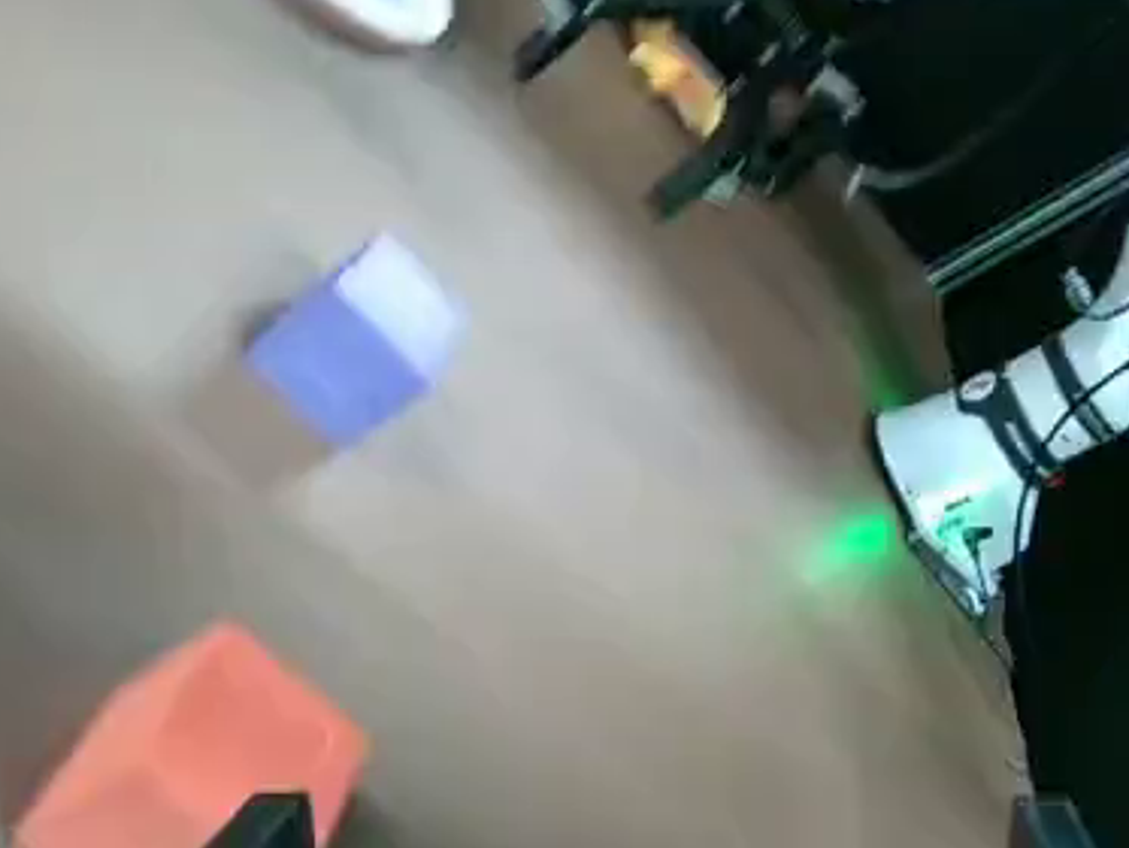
object length the purple block at (367, 340) (m): 0.08
the purple block at (367, 340) span across (m): 0.06
the orange foam block at (219, 722) z distance from camera (m): 0.34
the purple block at (367, 340) depth from viewpoint (m): 0.49
